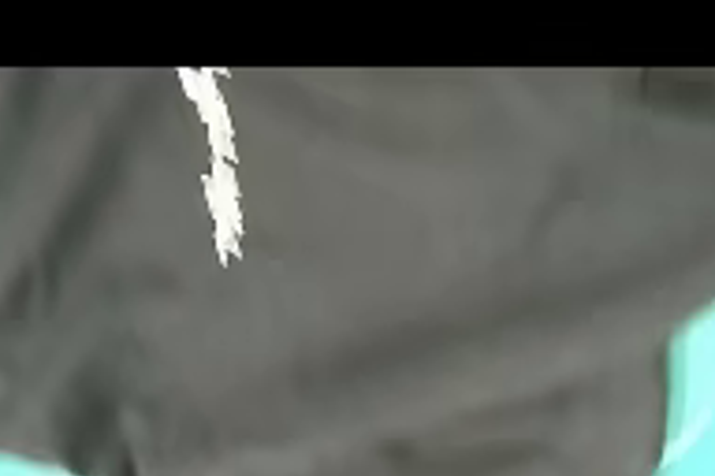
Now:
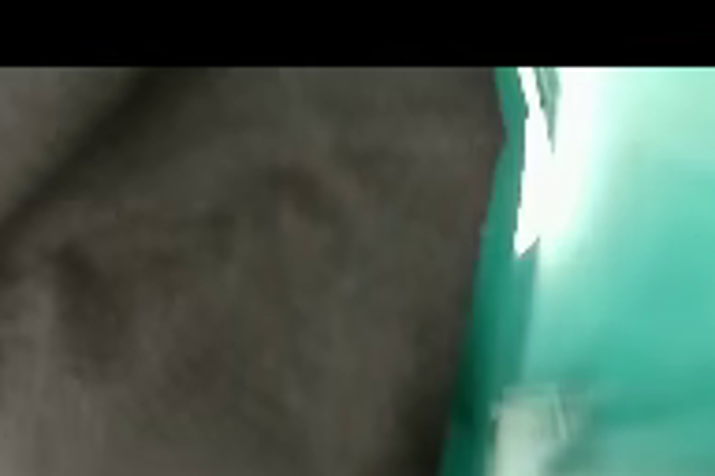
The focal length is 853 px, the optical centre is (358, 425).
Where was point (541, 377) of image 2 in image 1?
out of view
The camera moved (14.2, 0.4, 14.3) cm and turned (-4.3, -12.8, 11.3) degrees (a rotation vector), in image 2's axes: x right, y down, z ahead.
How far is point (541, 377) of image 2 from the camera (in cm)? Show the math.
In image 1: out of view, so can't triangulate
Estimated depth ≈ 15.7 cm
